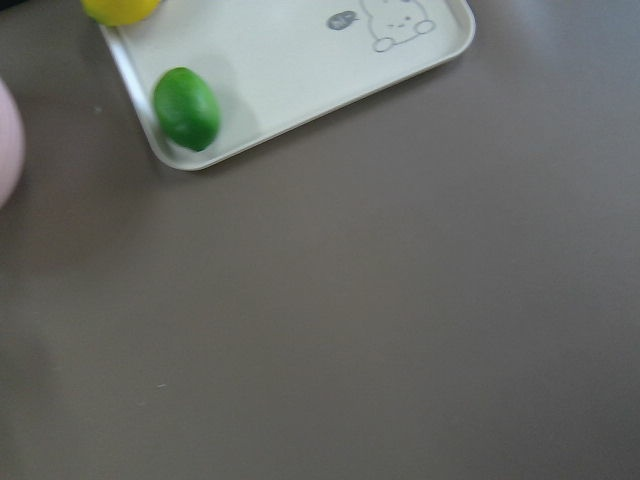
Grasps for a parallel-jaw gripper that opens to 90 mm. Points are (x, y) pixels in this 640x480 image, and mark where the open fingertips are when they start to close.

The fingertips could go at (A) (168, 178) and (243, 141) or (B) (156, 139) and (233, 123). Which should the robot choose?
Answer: B

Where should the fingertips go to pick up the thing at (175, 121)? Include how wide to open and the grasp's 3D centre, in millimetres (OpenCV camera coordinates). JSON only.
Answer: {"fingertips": [[153, 132], [229, 99]], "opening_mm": 72, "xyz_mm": [-111, -109, 400]}

